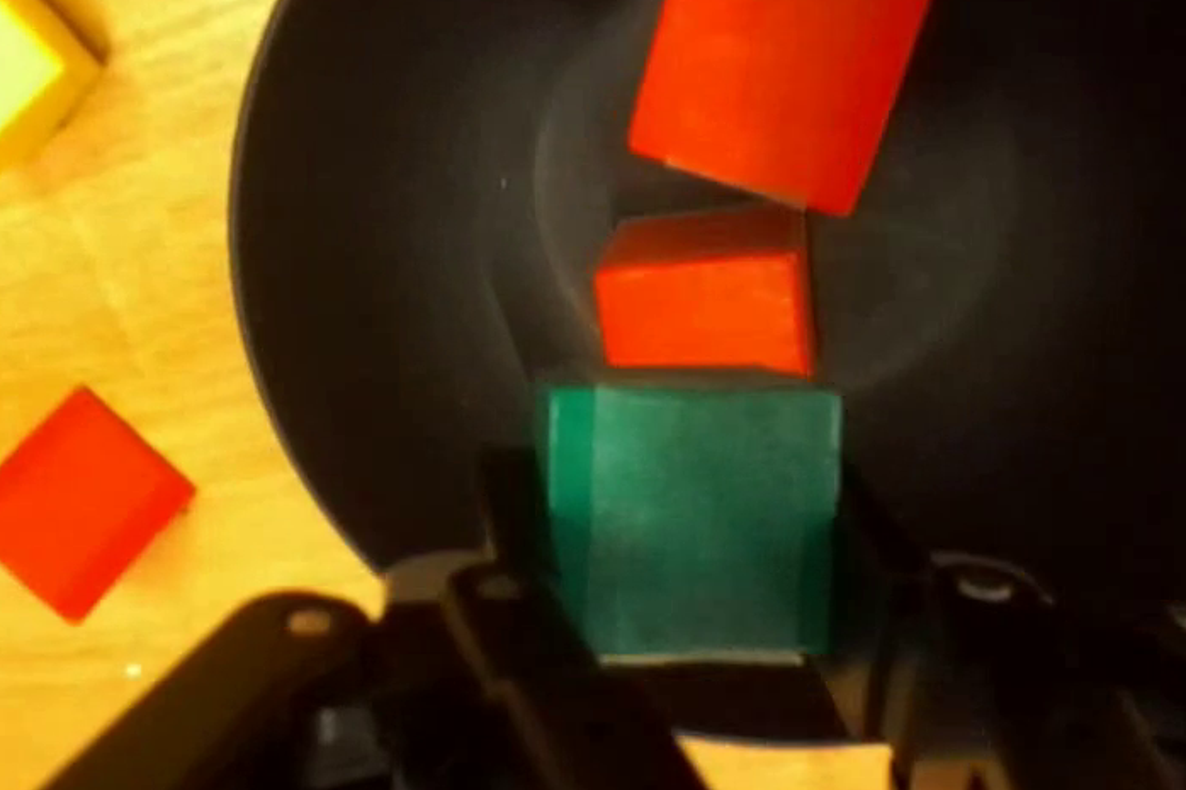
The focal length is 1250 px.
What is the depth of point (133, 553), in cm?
30.7
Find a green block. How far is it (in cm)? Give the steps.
Pixel: (692, 459)
Endpoints: (551, 518), (834, 512)
Apparent size = √((834 − 551)² + (518 − 512)²) = 283 px
Actual size ≈ 3.4 cm
Distance from the camera = focal length × actual size / apparent size = 1250 × 3.4 / 283 = 15.0 cm
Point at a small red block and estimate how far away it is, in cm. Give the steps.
Pixel: (699, 272)
Endpoints: (597, 307), (808, 289)
Apparent size = √((808 − 597)² + (307 − 289)²) = 212 px
Actual size ≈ 3.8 cm
Distance from the camera = focal length × actual size / apparent size = 1250 × 3.8 / 212 = 22.4 cm
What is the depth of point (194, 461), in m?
0.32
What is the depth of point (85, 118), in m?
0.28
